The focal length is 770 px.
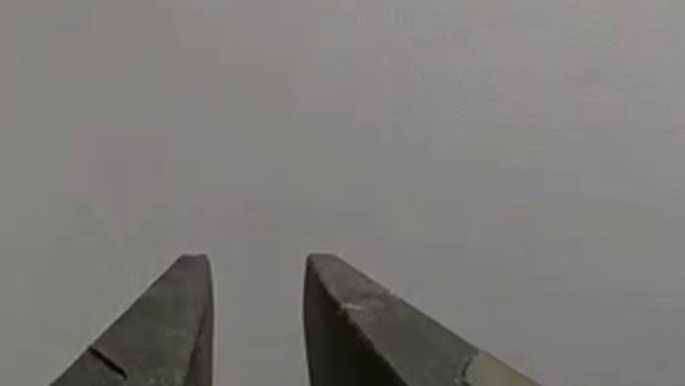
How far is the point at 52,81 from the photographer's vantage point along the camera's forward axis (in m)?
0.22

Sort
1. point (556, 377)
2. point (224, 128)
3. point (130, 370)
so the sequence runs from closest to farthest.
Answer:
point (130, 370) → point (556, 377) → point (224, 128)

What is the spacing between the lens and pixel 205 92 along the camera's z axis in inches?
8.20

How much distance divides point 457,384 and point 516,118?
0.13 metres

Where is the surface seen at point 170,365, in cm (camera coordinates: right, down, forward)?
(-1.6, 1.6, 7.1)

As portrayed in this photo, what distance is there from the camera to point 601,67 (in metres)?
0.19

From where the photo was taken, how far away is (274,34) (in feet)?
0.70

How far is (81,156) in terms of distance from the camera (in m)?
0.21

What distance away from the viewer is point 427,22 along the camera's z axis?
0.678 feet

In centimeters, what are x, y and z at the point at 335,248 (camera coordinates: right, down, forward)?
(-0.2, 1.3, 18.4)

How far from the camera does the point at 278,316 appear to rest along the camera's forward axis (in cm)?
18.0

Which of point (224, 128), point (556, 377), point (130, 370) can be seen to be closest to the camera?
point (130, 370)

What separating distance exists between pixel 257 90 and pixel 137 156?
38 millimetres

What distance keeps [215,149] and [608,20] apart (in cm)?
10.3

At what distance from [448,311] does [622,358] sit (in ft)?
0.12

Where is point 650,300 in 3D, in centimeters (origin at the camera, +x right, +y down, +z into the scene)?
(6.3, 2.2, 17.1)

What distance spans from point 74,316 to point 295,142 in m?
0.07

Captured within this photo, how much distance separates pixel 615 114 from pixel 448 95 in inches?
1.49

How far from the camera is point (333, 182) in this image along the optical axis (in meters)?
0.19

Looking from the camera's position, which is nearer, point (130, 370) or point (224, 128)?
point (130, 370)

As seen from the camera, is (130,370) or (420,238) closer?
(130,370)

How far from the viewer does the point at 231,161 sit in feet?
0.65
